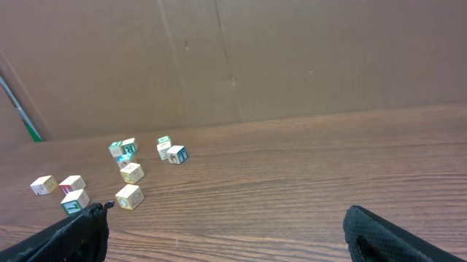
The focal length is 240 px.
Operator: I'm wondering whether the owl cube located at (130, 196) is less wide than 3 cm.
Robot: no
